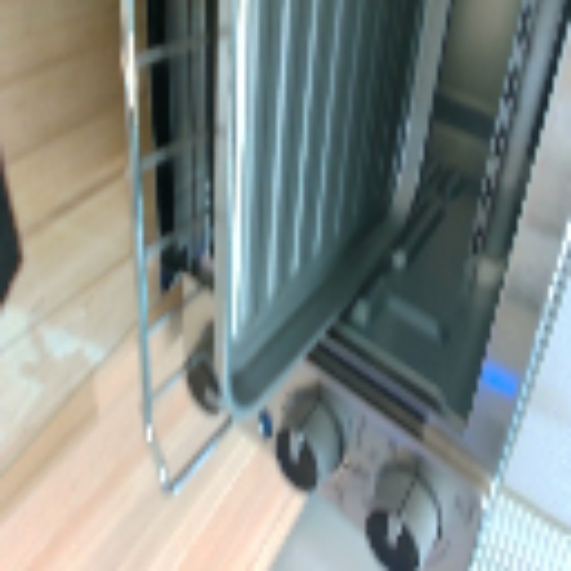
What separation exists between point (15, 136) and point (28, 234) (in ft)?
0.117

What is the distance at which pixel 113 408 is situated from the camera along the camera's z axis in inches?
13.63

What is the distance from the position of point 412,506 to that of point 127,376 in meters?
0.183

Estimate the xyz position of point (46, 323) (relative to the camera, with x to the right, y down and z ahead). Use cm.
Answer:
(-12.0, 1.5, 27.9)

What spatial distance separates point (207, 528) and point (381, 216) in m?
0.288

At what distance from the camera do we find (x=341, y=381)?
28.7cm

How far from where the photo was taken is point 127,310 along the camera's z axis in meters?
0.327

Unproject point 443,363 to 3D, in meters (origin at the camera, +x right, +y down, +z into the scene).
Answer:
(0.081, 0.031, 0.284)

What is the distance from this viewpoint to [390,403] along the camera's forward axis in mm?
278

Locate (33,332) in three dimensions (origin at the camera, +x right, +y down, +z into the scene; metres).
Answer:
(-0.124, 0.018, 0.273)

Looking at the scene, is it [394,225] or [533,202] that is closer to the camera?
[533,202]

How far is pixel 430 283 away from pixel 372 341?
0.058 m

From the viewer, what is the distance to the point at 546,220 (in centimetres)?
21.3

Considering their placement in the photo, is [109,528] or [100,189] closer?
[100,189]

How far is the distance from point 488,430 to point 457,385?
0.026 m

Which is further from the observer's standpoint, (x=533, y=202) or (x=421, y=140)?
(x=421, y=140)

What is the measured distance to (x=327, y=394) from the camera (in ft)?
0.973

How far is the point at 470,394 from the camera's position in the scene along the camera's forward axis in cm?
27.1

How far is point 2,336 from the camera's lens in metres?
0.259

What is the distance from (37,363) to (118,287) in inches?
2.10

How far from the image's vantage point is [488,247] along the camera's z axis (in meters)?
0.328
